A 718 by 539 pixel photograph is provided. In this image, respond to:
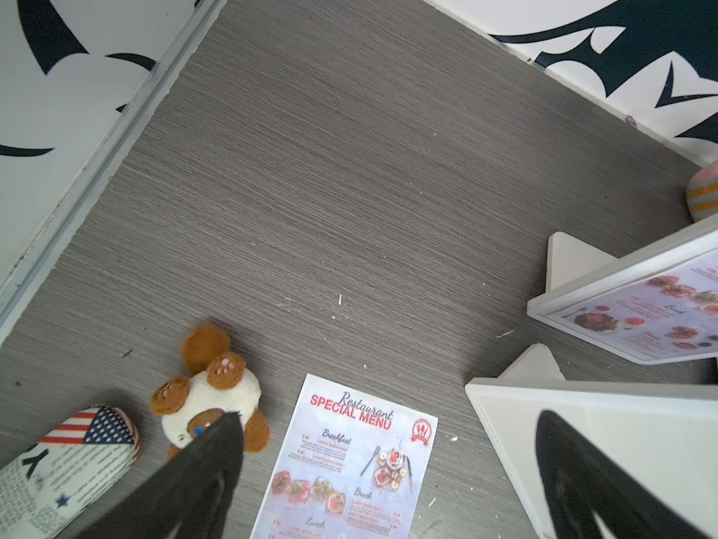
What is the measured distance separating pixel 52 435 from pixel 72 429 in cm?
1.4

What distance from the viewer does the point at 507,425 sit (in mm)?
270

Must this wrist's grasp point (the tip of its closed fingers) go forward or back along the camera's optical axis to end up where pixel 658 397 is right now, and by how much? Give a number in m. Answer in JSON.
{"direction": "forward", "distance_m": 0.049}

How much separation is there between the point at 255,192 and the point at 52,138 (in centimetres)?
19.6

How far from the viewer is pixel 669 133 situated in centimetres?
41.1

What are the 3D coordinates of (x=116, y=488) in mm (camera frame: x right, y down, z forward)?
(-194, 164, 266)

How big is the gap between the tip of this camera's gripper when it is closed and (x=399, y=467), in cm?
23.5

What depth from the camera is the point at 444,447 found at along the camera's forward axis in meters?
0.299

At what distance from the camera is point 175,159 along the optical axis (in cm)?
31.8

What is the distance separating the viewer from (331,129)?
1.119ft

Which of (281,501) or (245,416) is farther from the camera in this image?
(281,501)

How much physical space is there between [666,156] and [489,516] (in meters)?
0.502

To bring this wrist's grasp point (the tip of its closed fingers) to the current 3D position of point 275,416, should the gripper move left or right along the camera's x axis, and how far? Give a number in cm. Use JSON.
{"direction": "left", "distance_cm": 8.3}

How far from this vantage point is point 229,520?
27.2 centimetres

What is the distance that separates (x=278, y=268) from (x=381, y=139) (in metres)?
0.181

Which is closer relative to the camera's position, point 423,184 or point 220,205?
point 220,205

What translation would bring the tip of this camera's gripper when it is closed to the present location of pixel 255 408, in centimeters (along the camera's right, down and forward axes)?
(-9.3, 6.1, 16.5)

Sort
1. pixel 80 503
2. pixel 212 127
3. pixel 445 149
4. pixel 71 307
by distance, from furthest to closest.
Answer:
1. pixel 445 149
2. pixel 212 127
3. pixel 71 307
4. pixel 80 503

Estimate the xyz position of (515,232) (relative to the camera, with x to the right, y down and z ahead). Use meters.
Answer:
(0.188, -0.042, 0.344)

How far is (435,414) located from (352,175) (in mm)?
252

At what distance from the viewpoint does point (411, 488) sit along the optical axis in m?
0.289

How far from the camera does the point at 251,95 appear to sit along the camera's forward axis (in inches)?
13.30

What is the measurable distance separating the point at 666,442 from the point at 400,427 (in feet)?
0.652

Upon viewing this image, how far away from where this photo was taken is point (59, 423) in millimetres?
273

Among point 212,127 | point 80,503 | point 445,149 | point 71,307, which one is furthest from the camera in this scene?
point 445,149

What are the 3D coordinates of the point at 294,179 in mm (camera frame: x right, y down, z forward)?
(-67, -91, 327)
